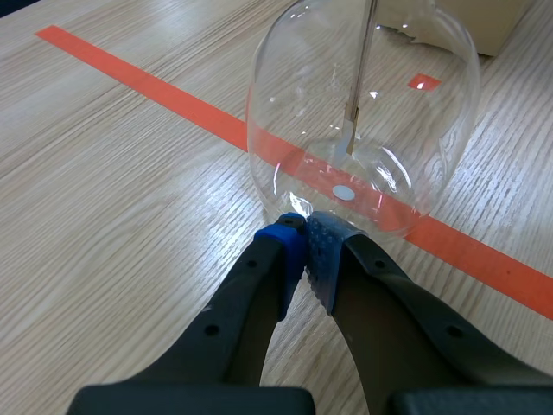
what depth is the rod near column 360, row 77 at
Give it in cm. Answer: Estimated at 13.4 cm.
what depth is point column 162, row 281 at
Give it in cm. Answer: Estimated at 16.3 cm.
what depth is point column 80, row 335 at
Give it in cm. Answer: Estimated at 15.1 cm.
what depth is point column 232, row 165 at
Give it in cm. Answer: Estimated at 20.3 cm.
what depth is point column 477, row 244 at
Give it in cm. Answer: Estimated at 16.4 cm.
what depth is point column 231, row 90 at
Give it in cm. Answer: Estimated at 24.4 cm.
